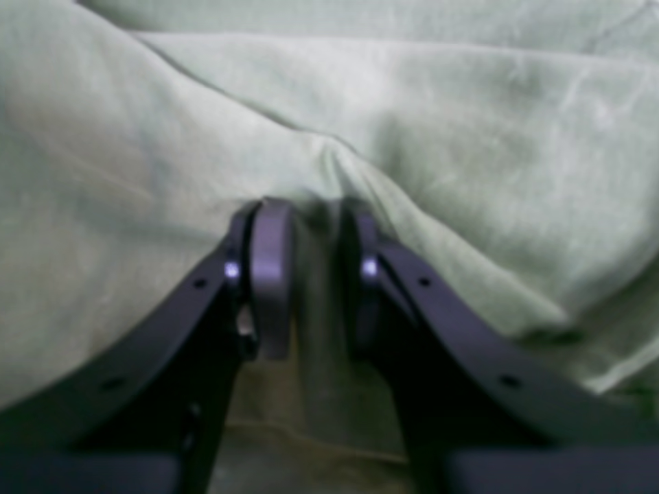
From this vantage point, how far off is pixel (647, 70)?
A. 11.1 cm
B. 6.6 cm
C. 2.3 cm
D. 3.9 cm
A.
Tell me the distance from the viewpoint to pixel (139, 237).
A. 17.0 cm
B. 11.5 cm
B.
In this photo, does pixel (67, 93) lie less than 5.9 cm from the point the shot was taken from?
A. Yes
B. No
B.
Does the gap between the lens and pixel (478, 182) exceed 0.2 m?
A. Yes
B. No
B.
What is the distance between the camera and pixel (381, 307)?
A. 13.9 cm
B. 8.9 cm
B.
